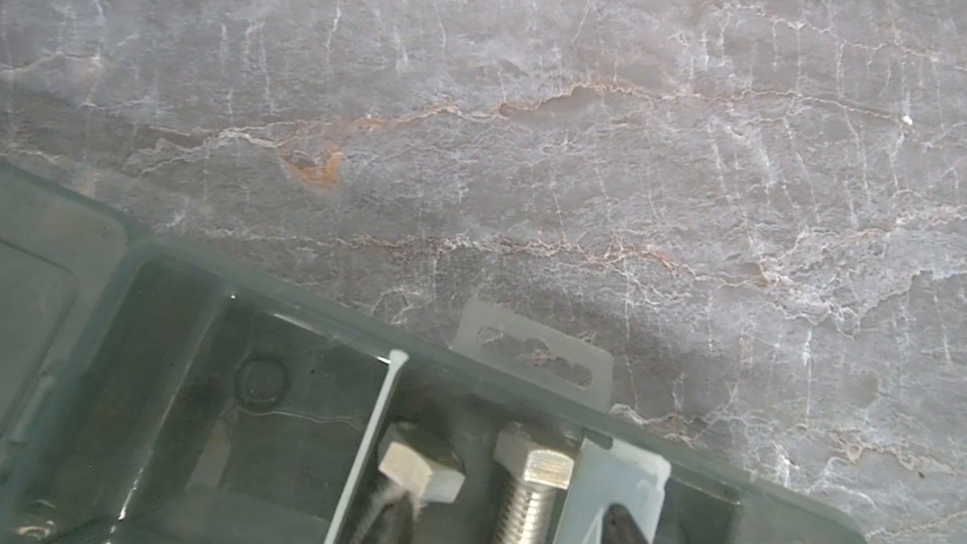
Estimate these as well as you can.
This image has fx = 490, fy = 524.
Which way should I jog the tool to line it up with the shiny silver hex-head screw at (422, 472), left or right?
[A] right
[B] left
Answer:
B
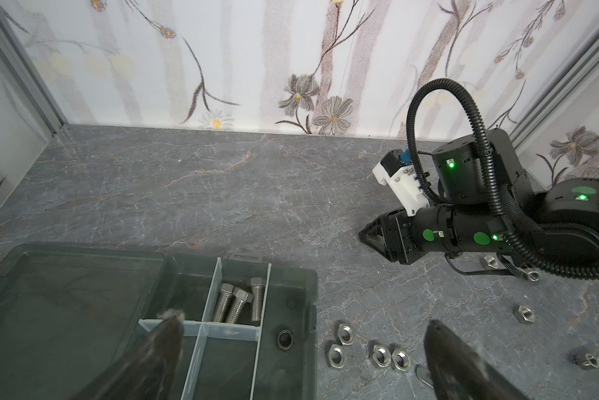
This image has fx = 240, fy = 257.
Which way should I jog the tool to line it up with the loose silver hex nuts at (380, 354), left or right?
[A] right
[B] left
Answer:
A
